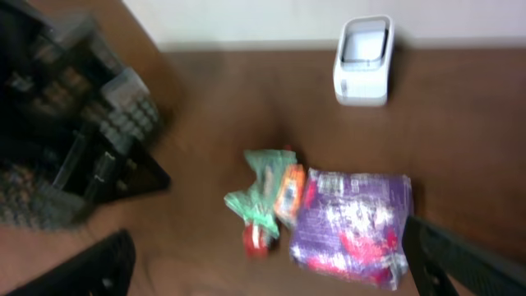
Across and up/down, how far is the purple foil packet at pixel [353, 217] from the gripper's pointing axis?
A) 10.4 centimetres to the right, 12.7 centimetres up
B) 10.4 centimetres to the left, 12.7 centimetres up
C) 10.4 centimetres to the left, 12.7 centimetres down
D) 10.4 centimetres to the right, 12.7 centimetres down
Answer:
D
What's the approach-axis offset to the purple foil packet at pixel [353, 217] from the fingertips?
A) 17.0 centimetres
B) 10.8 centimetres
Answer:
A
